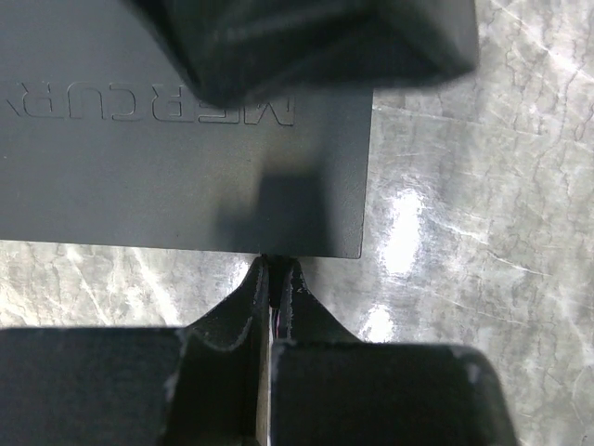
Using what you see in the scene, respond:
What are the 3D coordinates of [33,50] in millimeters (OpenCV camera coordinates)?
(-84, -56, 116)

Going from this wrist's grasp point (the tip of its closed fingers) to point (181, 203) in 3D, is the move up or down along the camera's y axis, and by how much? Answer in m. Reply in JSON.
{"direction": "up", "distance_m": 0.025}

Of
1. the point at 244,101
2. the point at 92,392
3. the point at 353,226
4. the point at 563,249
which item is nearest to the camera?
the point at 92,392

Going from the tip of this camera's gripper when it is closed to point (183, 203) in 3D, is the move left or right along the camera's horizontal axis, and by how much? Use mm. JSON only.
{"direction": "left", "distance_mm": 32}

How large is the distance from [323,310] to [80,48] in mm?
111

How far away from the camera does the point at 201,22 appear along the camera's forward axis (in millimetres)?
70

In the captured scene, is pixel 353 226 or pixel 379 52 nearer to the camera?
pixel 379 52

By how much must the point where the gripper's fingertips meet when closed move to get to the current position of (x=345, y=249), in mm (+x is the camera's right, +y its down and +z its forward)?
(23, -10, -27)

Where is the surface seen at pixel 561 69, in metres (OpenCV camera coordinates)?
(0.097, -0.057, 0.131)

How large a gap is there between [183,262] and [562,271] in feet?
0.518

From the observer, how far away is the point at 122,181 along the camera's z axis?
0.405 feet

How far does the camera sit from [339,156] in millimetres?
115

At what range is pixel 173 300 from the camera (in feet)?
0.524

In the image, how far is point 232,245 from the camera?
0.125m

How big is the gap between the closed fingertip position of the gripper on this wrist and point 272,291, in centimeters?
4.2

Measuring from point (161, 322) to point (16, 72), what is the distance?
10.8 cm

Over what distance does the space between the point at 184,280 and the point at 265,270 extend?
0.157 feet

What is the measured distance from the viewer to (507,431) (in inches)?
1.12

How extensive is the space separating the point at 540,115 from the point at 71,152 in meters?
0.170

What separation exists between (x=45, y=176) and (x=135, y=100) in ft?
0.140

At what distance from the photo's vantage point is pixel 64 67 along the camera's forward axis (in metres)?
0.116

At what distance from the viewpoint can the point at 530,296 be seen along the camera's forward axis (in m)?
0.150

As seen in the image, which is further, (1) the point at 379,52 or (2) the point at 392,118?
(2) the point at 392,118

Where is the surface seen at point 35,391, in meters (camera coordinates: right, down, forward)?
(-0.022, 0.014, 0.030)

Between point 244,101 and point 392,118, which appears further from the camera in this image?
point 392,118

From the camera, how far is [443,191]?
0.469 feet

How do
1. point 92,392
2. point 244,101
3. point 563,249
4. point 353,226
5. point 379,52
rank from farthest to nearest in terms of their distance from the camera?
point 563,249 > point 353,226 > point 244,101 > point 379,52 > point 92,392
